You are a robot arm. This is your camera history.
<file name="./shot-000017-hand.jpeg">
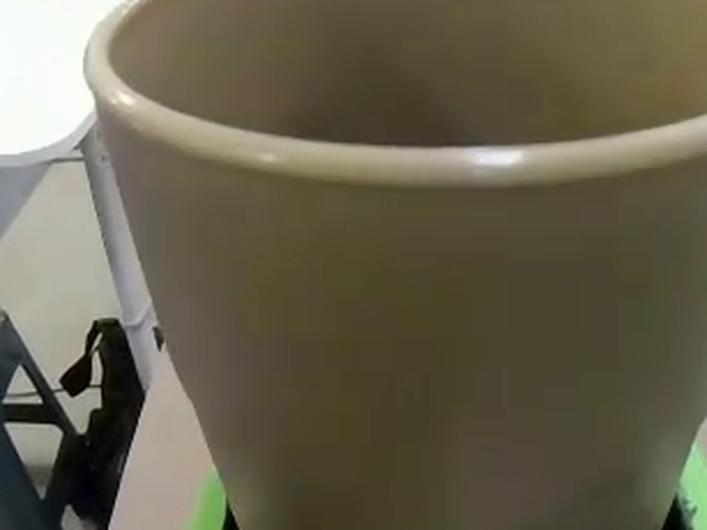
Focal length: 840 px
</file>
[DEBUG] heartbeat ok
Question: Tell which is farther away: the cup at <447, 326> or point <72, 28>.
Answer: point <72, 28>

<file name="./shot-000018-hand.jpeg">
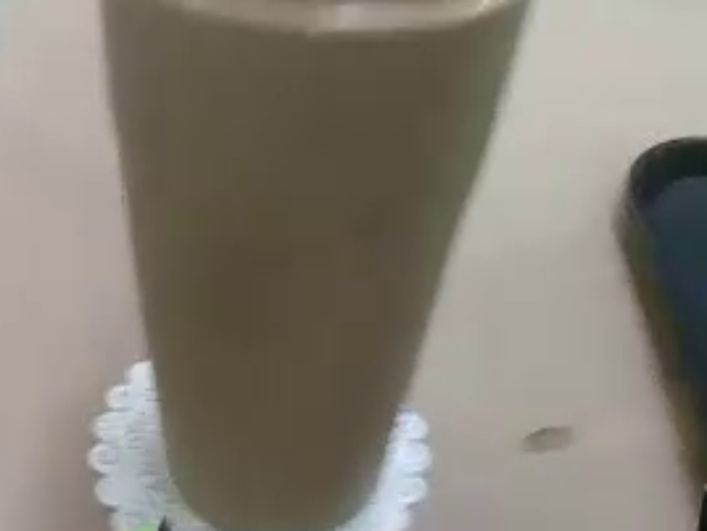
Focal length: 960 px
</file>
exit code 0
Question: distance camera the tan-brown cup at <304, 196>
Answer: 168 mm

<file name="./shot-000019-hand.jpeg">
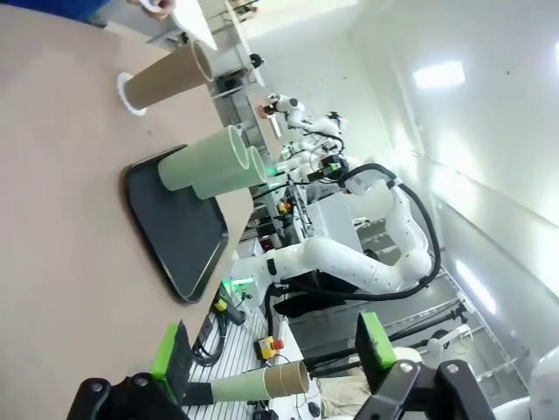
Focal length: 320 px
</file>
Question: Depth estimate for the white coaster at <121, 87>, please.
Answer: 513 mm

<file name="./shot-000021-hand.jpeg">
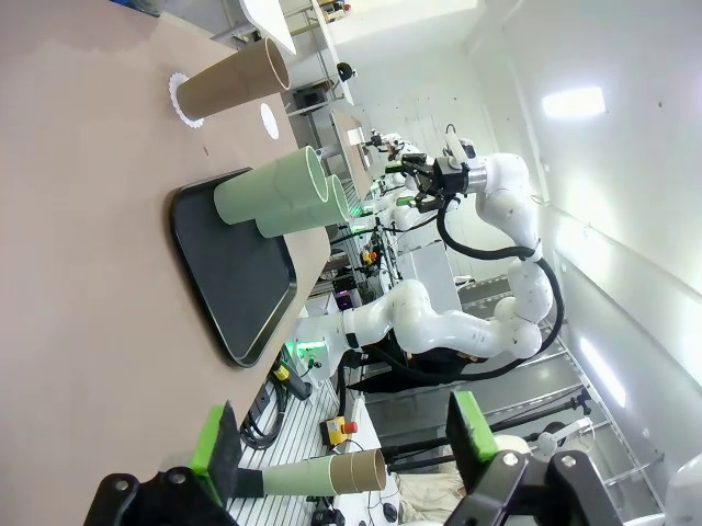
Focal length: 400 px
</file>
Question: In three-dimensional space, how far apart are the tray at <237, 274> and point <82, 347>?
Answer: 320 mm

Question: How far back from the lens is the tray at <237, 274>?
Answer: 590 mm

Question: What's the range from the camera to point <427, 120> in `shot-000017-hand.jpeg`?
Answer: 120 mm

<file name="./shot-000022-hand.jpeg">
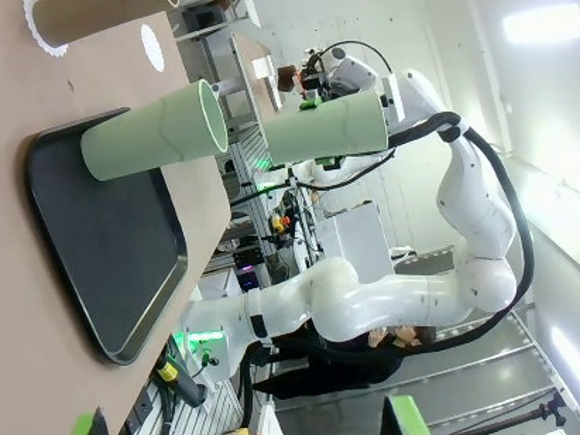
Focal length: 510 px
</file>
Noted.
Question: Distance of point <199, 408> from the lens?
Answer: 1041 mm

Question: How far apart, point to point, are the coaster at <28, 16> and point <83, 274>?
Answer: 301 mm

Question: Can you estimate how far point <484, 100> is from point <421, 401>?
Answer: 2687 mm

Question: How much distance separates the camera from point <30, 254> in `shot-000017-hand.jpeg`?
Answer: 2343 mm

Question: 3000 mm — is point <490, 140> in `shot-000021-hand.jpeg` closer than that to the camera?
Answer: no

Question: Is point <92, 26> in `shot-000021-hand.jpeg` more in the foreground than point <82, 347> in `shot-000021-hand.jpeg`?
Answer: no

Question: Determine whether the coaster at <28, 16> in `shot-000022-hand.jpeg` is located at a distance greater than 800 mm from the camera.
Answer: no

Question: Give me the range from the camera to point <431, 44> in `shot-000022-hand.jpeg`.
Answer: 5243 mm

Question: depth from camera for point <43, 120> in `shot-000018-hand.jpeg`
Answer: 393 mm

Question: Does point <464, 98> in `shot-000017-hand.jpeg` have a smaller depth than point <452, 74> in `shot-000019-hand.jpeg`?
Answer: yes

